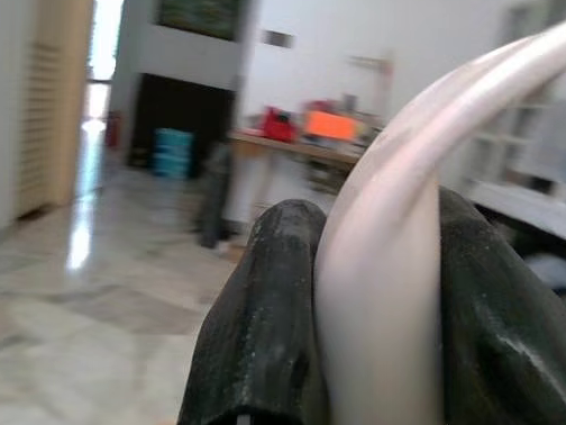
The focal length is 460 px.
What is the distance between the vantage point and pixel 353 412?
6.9 cm

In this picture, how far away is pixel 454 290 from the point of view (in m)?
0.062

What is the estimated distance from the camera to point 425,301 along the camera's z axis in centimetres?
6.5

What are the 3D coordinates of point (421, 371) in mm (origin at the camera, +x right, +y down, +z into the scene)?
(20, 23, 66)

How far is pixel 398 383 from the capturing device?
0.217 ft

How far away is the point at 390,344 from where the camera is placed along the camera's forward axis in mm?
65

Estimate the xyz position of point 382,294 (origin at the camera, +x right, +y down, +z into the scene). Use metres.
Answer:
(0.014, 0.011, 0.065)

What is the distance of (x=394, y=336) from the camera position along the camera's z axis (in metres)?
0.065

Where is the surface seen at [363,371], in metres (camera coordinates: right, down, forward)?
(0.012, 0.023, 0.067)

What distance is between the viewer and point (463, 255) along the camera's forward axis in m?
0.064

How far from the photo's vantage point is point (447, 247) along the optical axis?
68 millimetres

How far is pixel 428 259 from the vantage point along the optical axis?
0.066 meters
